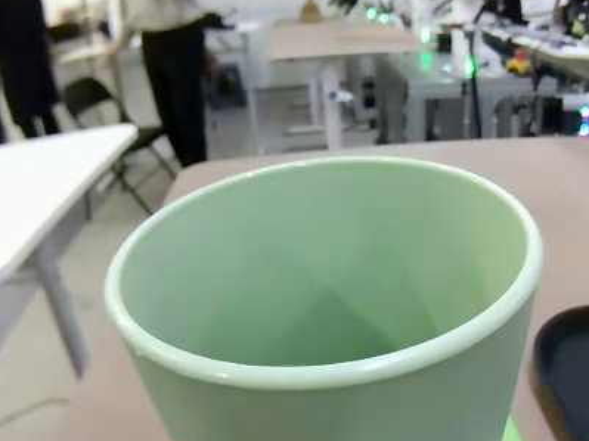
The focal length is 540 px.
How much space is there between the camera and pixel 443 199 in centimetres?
11.1

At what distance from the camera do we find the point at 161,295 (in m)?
0.107

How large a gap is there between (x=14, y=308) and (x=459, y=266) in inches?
84.66

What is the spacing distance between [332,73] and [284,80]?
2213 mm

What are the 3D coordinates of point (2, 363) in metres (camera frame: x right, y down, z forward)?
(-0.993, 0.471, 1.602)

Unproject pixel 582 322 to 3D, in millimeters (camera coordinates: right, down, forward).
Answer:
(192, 66, 321)

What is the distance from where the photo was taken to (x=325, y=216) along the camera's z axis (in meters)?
0.126

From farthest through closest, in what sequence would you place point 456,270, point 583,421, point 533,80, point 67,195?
point 533,80
point 67,195
point 583,421
point 456,270

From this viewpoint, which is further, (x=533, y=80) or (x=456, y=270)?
(x=533, y=80)

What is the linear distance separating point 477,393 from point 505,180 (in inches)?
21.35

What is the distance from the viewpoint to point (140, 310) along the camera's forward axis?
0.098 m

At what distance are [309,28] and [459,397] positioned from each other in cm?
257.3

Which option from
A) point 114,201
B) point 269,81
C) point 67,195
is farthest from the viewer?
point 269,81

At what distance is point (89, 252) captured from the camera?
229.5cm

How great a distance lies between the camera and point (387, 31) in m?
2.174

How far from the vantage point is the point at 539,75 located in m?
1.860

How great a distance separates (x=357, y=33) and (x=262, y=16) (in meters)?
2.481

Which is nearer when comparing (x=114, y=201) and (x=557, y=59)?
(x=557, y=59)

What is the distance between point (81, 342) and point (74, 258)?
152.4 cm

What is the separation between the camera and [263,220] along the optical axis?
124mm

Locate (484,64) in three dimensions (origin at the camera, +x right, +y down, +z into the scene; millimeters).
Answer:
(700, -587, 1867)

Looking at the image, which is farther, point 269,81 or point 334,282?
point 269,81

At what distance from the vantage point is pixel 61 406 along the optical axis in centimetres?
142.4
